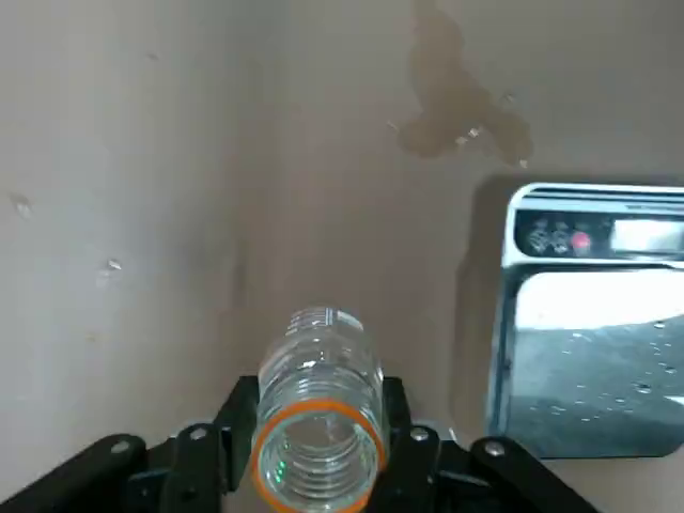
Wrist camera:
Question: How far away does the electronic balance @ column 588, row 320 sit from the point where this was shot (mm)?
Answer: Around 283 millimetres

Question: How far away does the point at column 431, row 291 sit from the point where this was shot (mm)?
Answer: Around 309 millimetres

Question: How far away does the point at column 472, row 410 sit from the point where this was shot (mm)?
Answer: Around 329 millimetres

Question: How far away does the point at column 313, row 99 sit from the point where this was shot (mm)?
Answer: Around 281 millimetres

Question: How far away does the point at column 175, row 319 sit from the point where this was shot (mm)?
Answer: Around 307 millimetres

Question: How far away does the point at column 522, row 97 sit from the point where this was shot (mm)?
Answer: Around 285 millimetres

